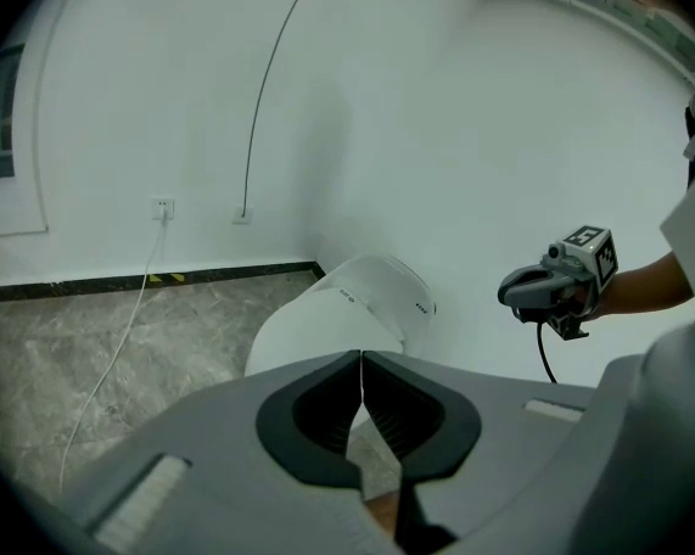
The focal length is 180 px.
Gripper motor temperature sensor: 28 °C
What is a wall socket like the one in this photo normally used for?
Supplying electricity
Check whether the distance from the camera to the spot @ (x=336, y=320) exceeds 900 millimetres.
No
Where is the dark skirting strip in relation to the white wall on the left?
Along the bottom of the wall
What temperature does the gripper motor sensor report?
28 °C
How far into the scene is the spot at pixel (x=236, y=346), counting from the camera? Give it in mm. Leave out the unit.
759
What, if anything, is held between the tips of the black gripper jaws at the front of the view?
Nothing is held between the tips of the jaws.
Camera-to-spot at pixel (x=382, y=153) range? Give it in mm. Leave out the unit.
882
